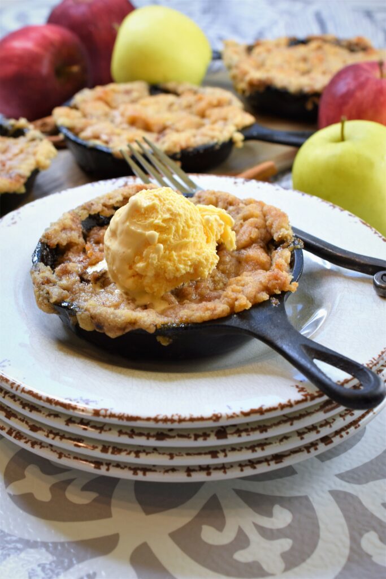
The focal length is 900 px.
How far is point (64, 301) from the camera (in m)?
0.420
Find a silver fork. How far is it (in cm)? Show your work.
Pixel: (159, 168)
Edge pixels: (121, 149), (200, 190)
Span in pixels = √((200 − 121)² + (190 − 149)²) = 89 px
Real span ≈ 5.3 cm
Depth = focal length × real span ÷ span in pixels = 900 × 5.3 ÷ 89 = 53.6 cm
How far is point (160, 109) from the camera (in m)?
0.652
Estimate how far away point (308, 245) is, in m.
0.453
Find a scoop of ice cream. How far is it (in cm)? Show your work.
Pixel: (163, 242)
Edge pixels: (106, 262), (231, 218)
Span in pixels = √((231 − 106)² + (262 − 218)²) = 133 px
Real span ≈ 6.3 cm
Depth = focal length × real span ÷ span in pixels = 900 × 6.3 ÷ 133 = 42.6 cm
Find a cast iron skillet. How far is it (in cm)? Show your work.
Pixel: (186, 157)
Edge pixels: (75, 157), (309, 136)
Span in pixels = √((309 − 75)² + (157 − 136)²) = 235 px
Real span ≈ 15.9 cm
Depth = focal length × real span ÷ span in pixels = 900 × 15.9 ÷ 235 = 60.9 cm
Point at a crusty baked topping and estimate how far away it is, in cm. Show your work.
Pixel: (184, 300)
Edge pixels: (33, 280), (288, 256)
Span in pixels = √((288 − 33)² + (280 − 256)²) = 256 px
Real span ≈ 12.4 cm
Depth = focal length × real span ÷ span in pixels = 900 × 12.4 ÷ 256 = 43.6 cm
